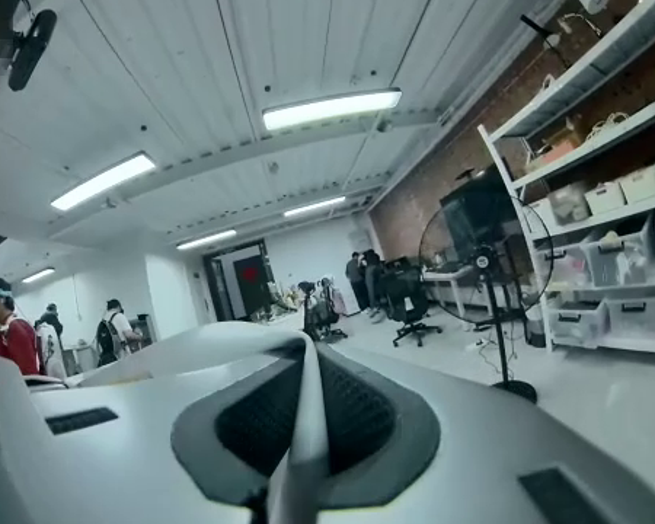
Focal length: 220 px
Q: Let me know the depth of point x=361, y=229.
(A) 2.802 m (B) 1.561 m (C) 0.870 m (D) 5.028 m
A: D
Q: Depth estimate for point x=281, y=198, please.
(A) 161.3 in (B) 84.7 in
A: A
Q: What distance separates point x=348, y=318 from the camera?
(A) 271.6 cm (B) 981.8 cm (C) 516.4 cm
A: C
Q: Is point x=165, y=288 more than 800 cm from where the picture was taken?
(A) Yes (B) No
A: B
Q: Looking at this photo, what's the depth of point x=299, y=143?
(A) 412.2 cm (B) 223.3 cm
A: B
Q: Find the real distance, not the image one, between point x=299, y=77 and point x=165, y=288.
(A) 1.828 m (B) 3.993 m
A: B
